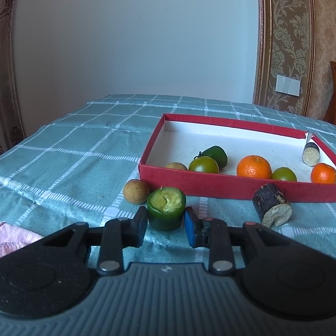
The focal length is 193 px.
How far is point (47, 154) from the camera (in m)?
0.28
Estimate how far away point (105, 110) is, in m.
0.50
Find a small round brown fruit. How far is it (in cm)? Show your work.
Location: (136, 191)
Edges: (132, 203), (139, 179)
Apparent size = √((139 − 132)² + (203 − 179)²) = 25 px
Real size ≈ 2.5 cm
Distance = focal length × real size / apparent size = 193 × 2.5 / 25 = 19.3 cm
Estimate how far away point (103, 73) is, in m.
0.80
